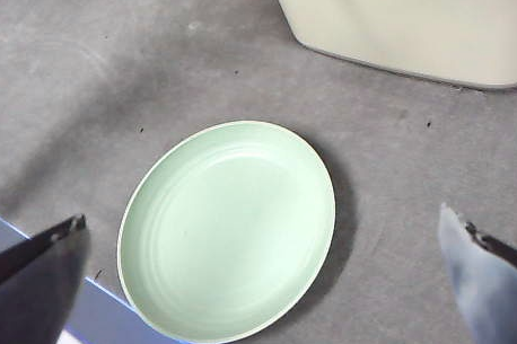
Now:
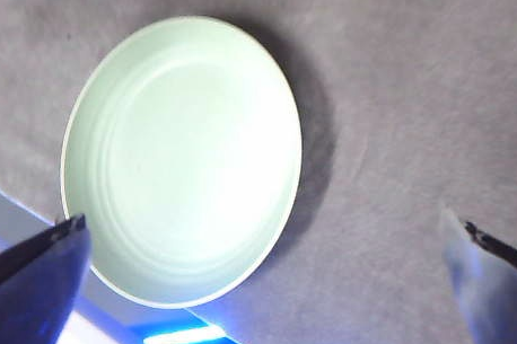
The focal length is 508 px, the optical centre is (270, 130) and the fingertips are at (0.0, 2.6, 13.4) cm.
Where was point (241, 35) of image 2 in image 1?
[292, 136]
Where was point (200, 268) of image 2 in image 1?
[229, 318]
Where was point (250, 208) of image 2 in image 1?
[282, 269]
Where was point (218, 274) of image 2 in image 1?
[243, 323]
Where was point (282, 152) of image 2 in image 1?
[316, 225]
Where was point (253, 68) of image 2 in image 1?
[299, 161]
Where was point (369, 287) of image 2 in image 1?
[377, 340]
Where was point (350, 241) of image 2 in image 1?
[364, 303]
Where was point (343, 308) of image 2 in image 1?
out of view
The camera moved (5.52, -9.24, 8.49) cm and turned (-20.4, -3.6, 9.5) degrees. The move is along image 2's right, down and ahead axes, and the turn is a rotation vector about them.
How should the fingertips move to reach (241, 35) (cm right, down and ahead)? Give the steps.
Match in image 1: (292, 136)
Lens distortion: small
With the camera's turn undone = (292, 136) rotated by (20.4, 3.6, -9.5) degrees = (312, -59)
Parallax in y = -59 - 35 = -94 px
Pixels from centre = -59 - 130 = -189 px
Depth = (focal length · move down - pixels from centre · move ahead) / parallax = (508 · (-9.24) - (-189) · 8.49) / (-94) = (-4693.92 - (-1604.61)) / (-94) = -3089.31 / (-94) = 32.9 cm
Right of the camera = (x - centre x) · depth / focal length = (241 - 270) · 32.9 / 508 = -1.9 cm
Down from the camera = (y - centre y) · depth / focal length = (35 - 130) · 32.9 / 508 = -6.2 cm
From the fingertips = (right, down, depth) - fingertips = (-1.9, -6.2, 32.9) - (0.0, 2.6, 13.4) = (-1.9, -8.8, 19.5) cm
Between the fingers? no
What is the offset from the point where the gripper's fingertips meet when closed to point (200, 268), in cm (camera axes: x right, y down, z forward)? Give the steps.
Match in image 1: (229, 318)
Lens distortion: small
With the camera's turn undone = (229, 318) rotated by (20.4, 3.6, -9.5) degrees = (278, 131)
Parallax in y = 131 - 268 = -137 px
Pixels from centre = 131 - 130 = 1 px
Depth = (focal length · move down - pixels from centre · move ahead) / parallax = (508 · (-9.24) - 1 · 8.49) / (-137) = (-4693.92 - 8.49) / (-137) = -4702.41 / (-137) = 34.3 cm
Right of the camera = (x - centre x) · depth / focal length = (200 - 270) · 34.3 / 508 = -4.7 cm
Down from the camera = (y - centre y) · depth / focal length = (268 - 130) · 34.3 / 508 = 9.3 cm
From the fingertips = (right, down, depth) - fingertips = (-4.7, 9.3, 34.3) - (0.0, 2.6, 13.4) = (-4.7, 6.7, 20.9) cm
Between the fingers? no
